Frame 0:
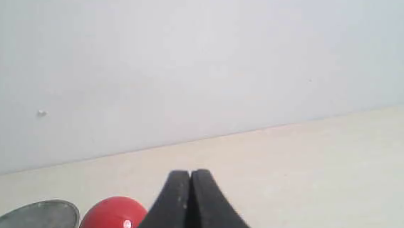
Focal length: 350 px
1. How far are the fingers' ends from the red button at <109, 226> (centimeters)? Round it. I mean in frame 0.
32 cm.
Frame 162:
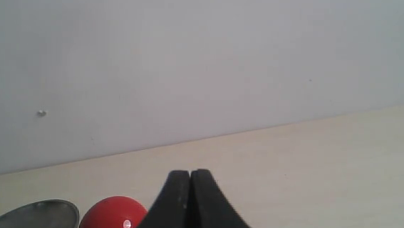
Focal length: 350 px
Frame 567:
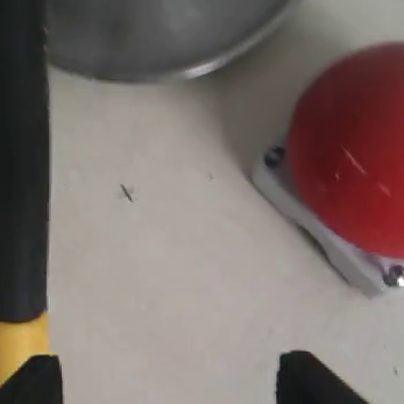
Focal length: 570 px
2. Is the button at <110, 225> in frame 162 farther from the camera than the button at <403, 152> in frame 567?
Yes.
